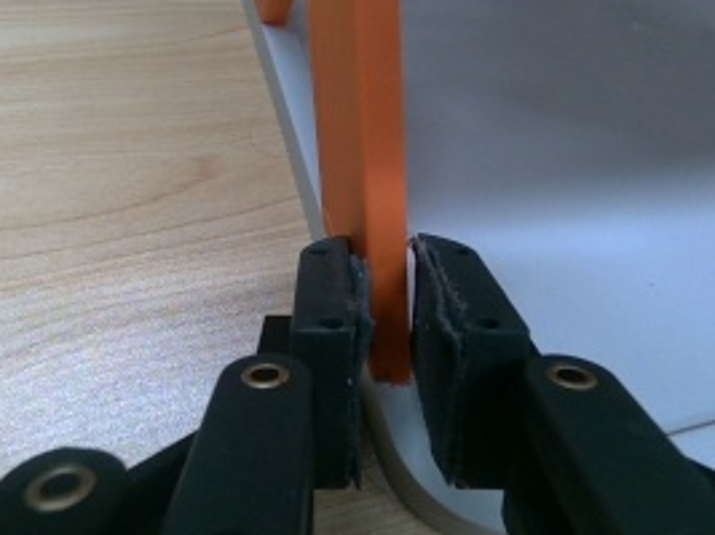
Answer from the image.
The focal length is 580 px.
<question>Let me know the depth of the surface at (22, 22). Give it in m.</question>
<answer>roughly 0.165 m</answer>
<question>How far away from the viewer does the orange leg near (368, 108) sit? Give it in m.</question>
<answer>roughly 0.075 m</answer>
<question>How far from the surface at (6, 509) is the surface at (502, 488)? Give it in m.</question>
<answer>roughly 0.059 m</answer>
